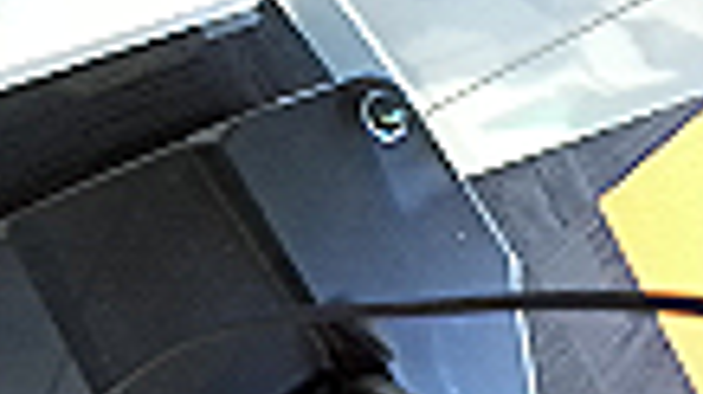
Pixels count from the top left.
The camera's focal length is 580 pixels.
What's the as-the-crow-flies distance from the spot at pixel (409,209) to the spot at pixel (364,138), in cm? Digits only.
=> 8.5
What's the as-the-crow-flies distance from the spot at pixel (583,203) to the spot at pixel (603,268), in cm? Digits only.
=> 13.2
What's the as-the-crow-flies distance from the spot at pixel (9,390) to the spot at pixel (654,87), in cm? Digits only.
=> 60.0
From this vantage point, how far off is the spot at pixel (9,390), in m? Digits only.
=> 0.370
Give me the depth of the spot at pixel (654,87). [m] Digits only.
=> 0.573
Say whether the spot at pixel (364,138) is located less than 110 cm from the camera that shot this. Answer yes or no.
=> yes
